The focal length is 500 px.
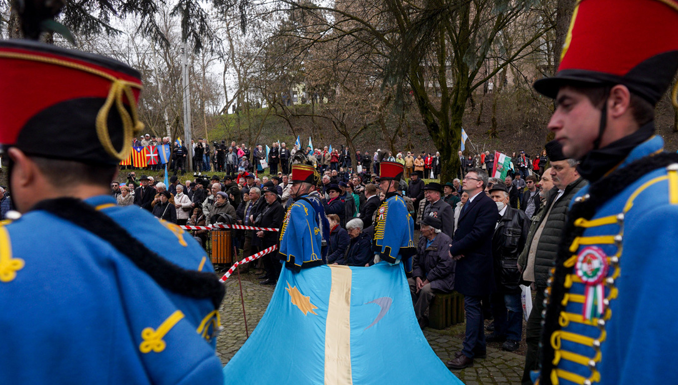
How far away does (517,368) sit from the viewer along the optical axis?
5.39 m

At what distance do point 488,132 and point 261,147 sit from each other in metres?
19.3

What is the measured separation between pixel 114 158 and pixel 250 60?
37.2 feet

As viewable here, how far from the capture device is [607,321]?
4.35 ft

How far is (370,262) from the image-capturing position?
8.46 meters

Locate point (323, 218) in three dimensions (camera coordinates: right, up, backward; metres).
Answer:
(-0.26, -0.45, -8.55)

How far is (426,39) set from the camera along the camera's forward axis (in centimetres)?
954

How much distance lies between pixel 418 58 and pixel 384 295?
5.75 metres

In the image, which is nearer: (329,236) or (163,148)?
(329,236)

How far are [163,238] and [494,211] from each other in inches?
186

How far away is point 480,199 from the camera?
5732 mm

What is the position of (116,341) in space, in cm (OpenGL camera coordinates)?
(-54, -36, -123)

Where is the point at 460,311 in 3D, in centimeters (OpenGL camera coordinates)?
(171, -167, -692)

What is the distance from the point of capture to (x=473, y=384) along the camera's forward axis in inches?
194

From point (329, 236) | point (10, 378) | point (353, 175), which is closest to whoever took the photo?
point (10, 378)

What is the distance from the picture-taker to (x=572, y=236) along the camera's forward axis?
1541 mm

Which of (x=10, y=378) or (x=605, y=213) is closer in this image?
(x=10, y=378)

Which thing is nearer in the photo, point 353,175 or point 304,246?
point 304,246

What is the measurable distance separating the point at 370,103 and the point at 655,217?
27619 millimetres

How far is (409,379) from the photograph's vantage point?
419 centimetres

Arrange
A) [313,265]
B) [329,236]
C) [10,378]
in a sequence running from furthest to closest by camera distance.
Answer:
[329,236], [313,265], [10,378]

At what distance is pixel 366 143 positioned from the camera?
3852 centimetres

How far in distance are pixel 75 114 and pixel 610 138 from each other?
1.51 metres
